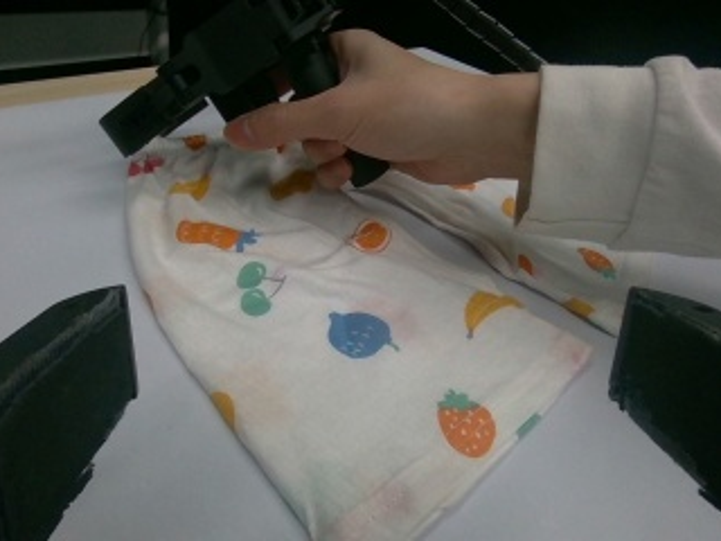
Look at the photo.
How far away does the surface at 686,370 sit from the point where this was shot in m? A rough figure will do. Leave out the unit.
0.07
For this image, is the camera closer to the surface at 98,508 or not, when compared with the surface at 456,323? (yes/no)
Yes
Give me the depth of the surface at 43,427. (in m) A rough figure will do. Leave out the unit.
0.06
